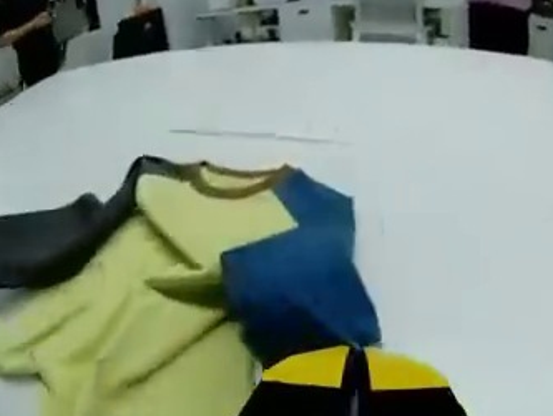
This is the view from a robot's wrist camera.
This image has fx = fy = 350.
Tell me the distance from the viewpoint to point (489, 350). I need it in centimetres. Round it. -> 20 cm
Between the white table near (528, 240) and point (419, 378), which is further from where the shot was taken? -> The white table near (528, 240)
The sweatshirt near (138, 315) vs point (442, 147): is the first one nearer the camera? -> Yep
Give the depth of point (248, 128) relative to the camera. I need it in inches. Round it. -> 21 in
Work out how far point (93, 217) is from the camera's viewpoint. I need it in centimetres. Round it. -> 39 cm
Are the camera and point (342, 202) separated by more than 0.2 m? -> Yep
